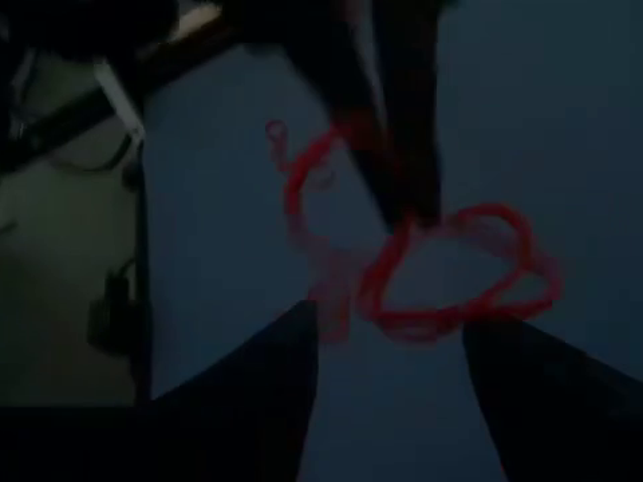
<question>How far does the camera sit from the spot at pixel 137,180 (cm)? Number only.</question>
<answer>59.4</answer>
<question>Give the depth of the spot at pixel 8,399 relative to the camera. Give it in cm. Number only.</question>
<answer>170.0</answer>
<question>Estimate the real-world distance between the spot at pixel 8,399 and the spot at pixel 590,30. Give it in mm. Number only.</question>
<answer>2086</answer>
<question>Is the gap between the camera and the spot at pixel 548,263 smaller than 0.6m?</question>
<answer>yes</answer>
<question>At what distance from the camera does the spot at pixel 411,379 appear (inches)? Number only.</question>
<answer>12.6</answer>
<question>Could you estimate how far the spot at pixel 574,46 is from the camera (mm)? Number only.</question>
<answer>413</answer>
